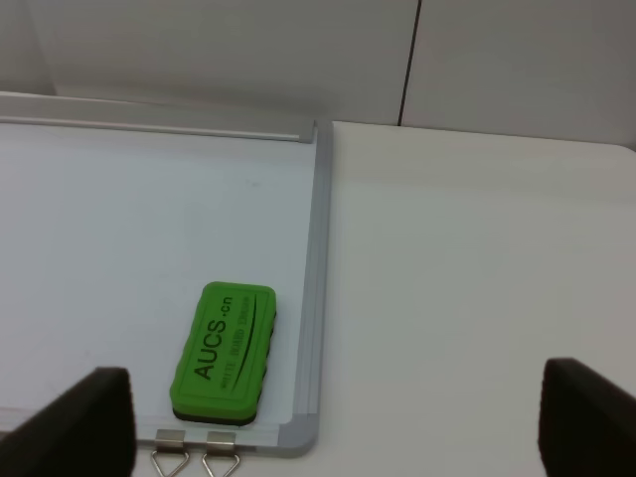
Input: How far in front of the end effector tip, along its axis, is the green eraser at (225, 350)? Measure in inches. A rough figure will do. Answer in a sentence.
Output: Projected onto the approach axis, the distance from the fingertips to the green eraser at (225, 350) comes to 10 inches.
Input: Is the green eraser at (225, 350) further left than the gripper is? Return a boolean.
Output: True
